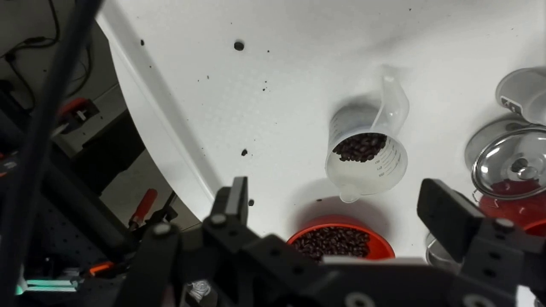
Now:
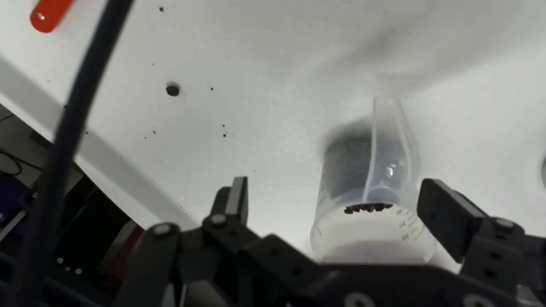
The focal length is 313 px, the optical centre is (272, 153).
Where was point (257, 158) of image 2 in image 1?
[282, 113]
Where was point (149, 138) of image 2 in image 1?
[201, 82]
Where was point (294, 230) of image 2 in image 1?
[291, 181]
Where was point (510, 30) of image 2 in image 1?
[464, 51]
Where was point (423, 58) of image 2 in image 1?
[412, 58]
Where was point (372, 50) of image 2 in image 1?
[383, 46]
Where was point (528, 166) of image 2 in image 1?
[462, 148]
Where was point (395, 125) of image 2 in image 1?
[386, 102]
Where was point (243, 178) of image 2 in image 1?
on the gripper
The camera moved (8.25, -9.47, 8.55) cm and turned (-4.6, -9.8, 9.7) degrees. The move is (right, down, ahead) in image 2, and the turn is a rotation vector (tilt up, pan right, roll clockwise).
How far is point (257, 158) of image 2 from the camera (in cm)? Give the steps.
Same point in image 1: (282, 113)
Lens distortion: small
Without the rotation = (282, 113) rotated by (4.6, 9.8, -9.7) degrees = (327, 80)
Parallax in y = 80 - 158 = -78 px
Pixels from centre = 80 - 153 = -73 px
Depth = (focal length × move down - pixels from centre × move ahead) / parallax = (313 × (-9.47) - (-73) × 8.55) / (-78) = (-2964.11 - (-624.15)) / (-78) = -2339.96 / (-78) = 30.0 cm
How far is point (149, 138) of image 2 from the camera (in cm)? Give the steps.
Same point in image 1: (201, 82)
Lens distortion: small
Without the rotation = (201, 82) rotated by (4.6, 9.8, -9.7) degrees = (242, 66)
Parallax in x = 242 - 149 = 93 px
Pixels from centre = 242 - 272 = -30 px
Depth = (focal length × move right - pixels from centre × move ahead) / parallax = (313 × 8.25 - (-30) × 8.55) / 93 = (2582.25 - (-256.5)) / 93 = 2838.75 / 93 = 30.5 cm
